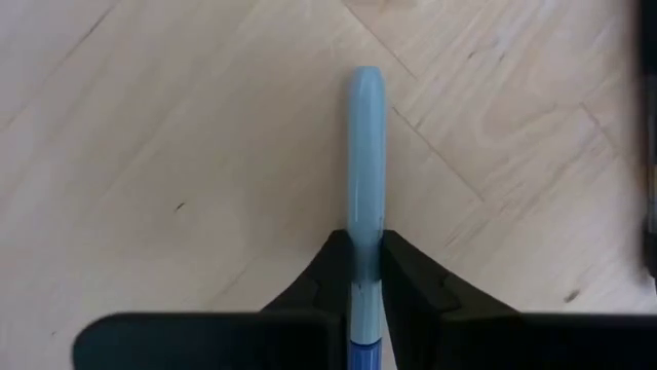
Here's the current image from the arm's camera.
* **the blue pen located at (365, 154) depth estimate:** 9.5 cm
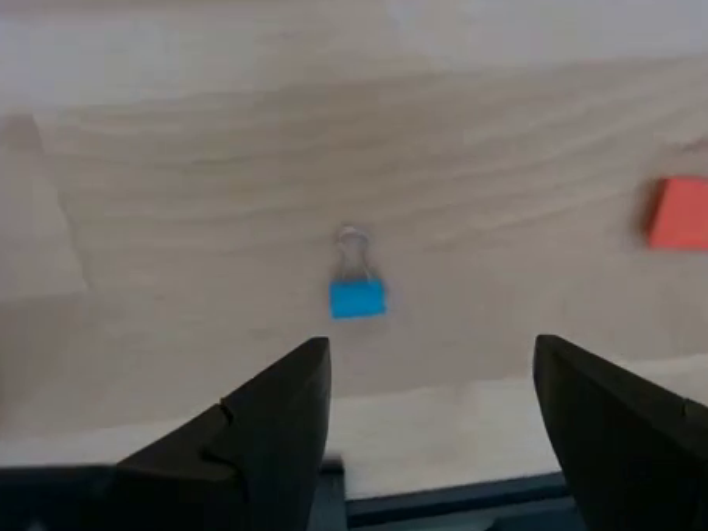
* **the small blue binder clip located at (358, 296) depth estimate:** 13.9 cm
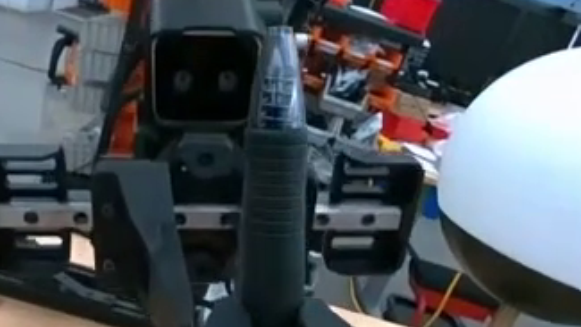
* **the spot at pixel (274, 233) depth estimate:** 9.6 cm
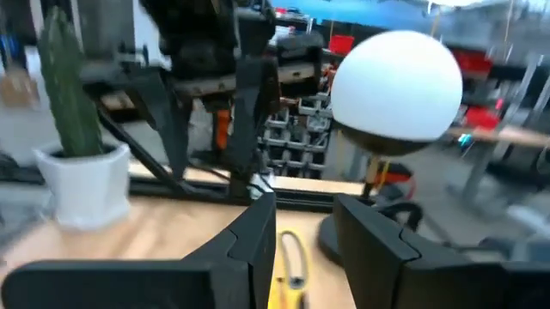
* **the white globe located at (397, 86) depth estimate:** 39.1 cm
